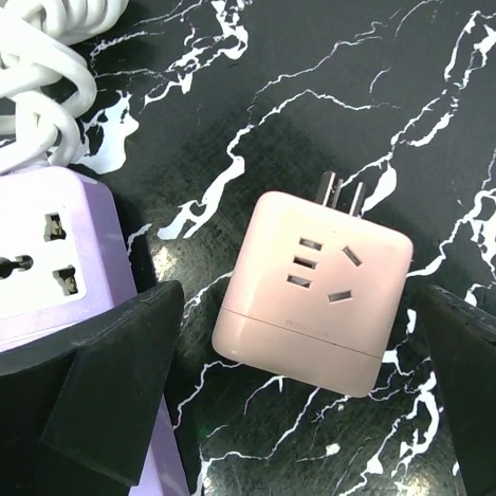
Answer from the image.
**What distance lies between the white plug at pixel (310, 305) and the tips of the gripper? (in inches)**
0.6

